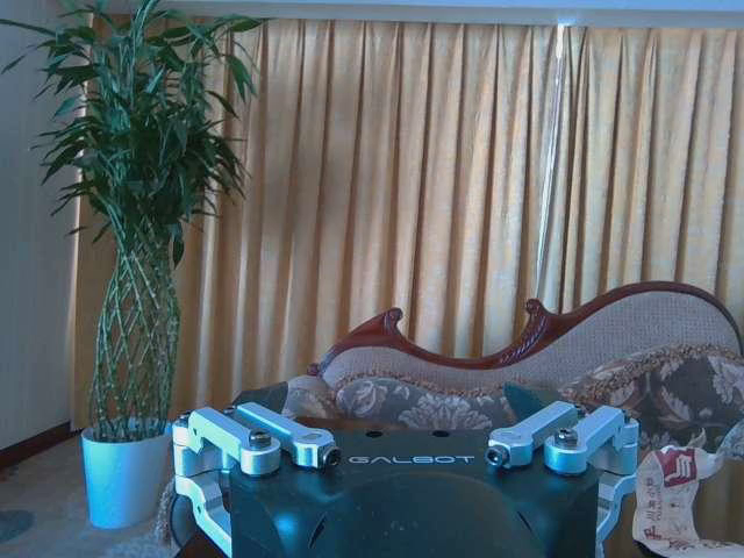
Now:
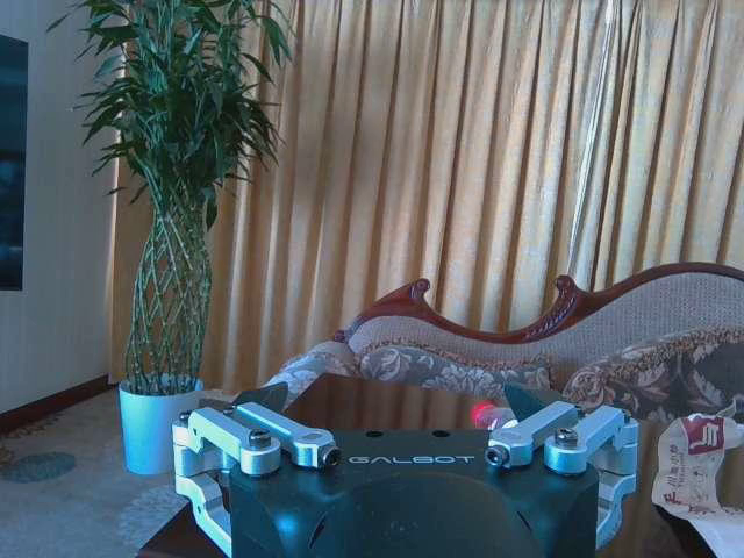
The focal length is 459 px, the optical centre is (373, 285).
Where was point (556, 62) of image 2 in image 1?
[513, 94]
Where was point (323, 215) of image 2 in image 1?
[293, 247]
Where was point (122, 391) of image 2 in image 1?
[85, 439]
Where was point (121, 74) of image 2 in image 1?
[82, 114]
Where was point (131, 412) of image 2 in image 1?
[96, 460]
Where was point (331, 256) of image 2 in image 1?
[303, 288]
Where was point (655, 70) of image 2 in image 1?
[605, 100]
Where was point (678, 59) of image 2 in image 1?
[625, 90]
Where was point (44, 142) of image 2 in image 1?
[0, 182]
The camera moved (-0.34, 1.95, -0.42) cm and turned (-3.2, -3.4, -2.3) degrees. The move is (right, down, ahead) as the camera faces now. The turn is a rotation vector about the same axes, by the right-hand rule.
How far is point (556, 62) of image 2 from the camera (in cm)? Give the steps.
In image 1: (513, 94)
Lens distortion: small
Without the rotation = (513, 94) rotated by (3.2, 3.4, 2.3) degrees = (556, 65)
Disparity in y = 65 - 62 = 3 px, too small to triangulate
Estimated depth ≈ 223.7 cm
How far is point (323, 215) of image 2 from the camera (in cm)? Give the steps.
In image 1: (293, 247)
Lens distortion: small
Without the rotation = (293, 247) rotated by (3.2, 3.4, 2.3) degrees = (322, 219)
Disparity in y = 219 - 215 = 4 px, too small to triangulate
Estimated depth ≈ 247.8 cm
